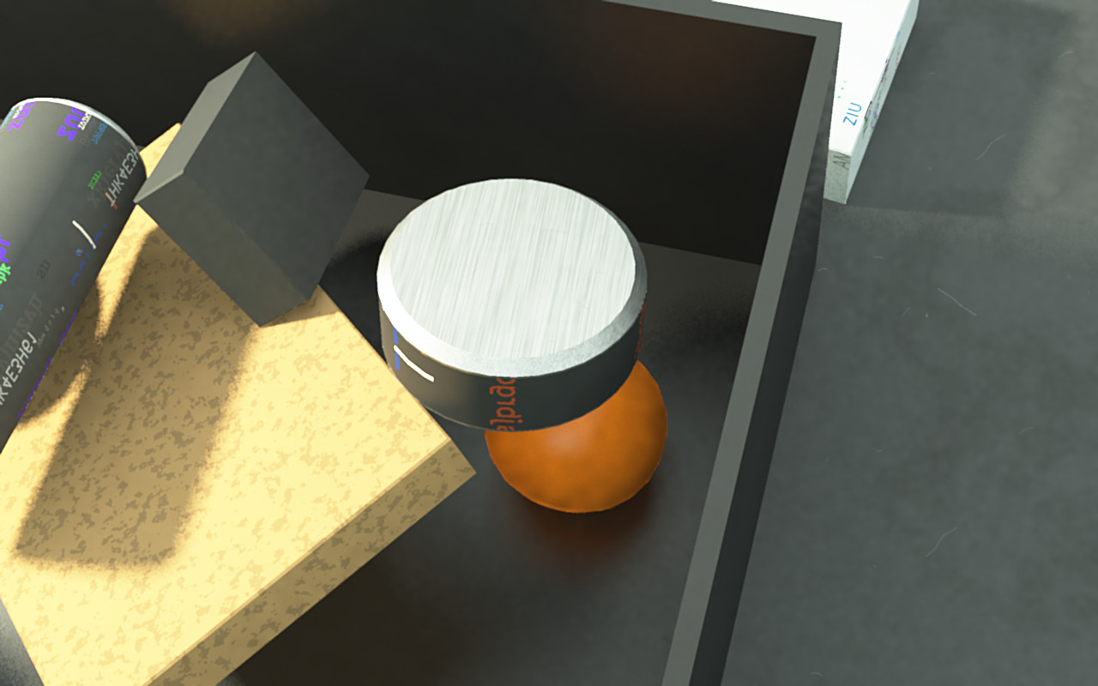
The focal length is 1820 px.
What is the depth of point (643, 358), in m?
0.731
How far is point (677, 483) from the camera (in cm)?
70.7
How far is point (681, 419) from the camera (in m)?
0.718
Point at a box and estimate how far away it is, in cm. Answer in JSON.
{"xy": [255, 190], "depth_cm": 60.9}
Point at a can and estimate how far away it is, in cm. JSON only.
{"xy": [511, 304], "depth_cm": 56.1}
